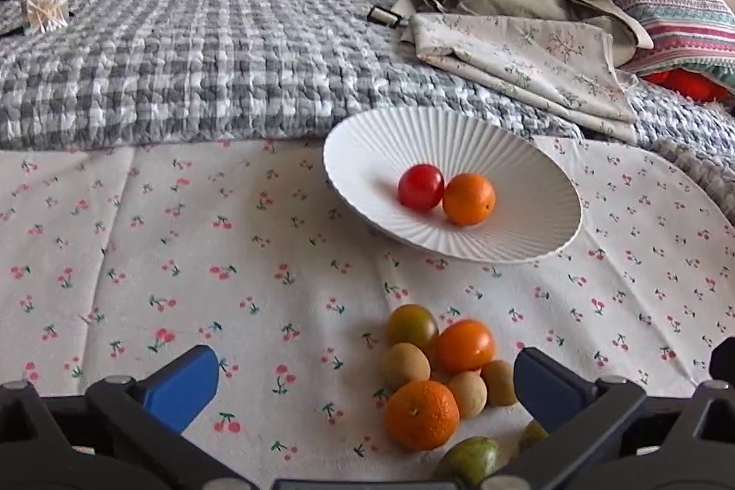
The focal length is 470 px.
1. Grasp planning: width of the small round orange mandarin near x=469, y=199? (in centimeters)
Maybe 4.3 centimeters.
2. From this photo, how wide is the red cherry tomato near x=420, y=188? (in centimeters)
roughly 3.7 centimeters
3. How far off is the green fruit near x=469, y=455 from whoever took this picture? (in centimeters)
20.8 centimeters.
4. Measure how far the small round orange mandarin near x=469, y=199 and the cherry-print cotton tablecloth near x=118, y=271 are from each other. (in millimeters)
Somewhere around 261 millimeters.
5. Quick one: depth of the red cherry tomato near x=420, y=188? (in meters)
About 0.364 meters.
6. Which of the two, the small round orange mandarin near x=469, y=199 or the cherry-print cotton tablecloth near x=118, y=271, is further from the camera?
The small round orange mandarin, by depth.
